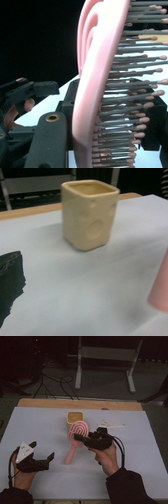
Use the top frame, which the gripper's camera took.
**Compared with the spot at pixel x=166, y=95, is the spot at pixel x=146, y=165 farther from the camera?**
No

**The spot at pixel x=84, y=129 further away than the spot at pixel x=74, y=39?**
No

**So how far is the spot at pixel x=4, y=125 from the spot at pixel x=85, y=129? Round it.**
About 8 in

